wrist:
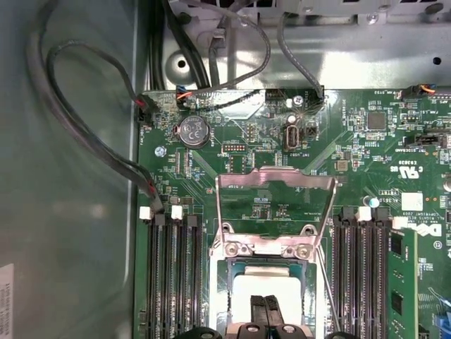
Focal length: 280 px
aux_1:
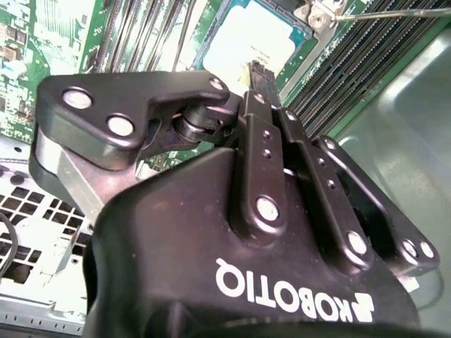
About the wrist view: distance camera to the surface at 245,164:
18 centimetres
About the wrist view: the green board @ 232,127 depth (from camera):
18 centimetres
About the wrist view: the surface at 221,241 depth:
18 centimetres
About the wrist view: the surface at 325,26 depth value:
20 centimetres
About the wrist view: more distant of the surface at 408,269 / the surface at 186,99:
the surface at 186,99
